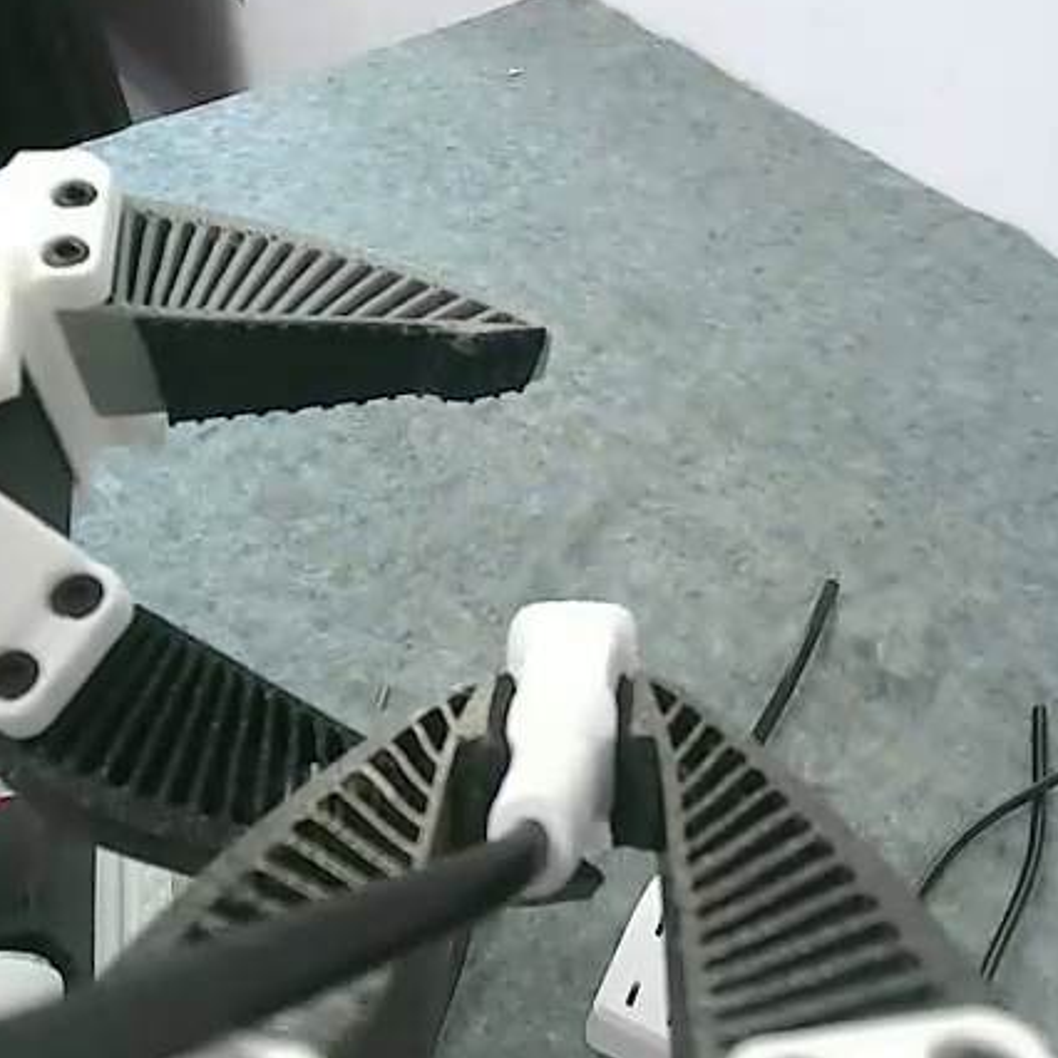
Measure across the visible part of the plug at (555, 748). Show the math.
True size: about 1.1 cm
Edges: (508, 744), (614, 755)
Apparent size = sqrt((614 - 508)^2 + (755 - 744)^2) = 107 px
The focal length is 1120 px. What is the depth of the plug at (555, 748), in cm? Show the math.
Depth = focal length * true size / apparent size = 1120 * 1.1 / 107 = 11.5 cm
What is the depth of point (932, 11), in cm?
56.4
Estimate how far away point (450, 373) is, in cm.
15.7
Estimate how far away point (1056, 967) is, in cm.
33.1
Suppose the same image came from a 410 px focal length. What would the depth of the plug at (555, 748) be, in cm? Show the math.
Depth = focal length * true size / apparent size = 410 * 1.1 / 107 = 4.2 cm
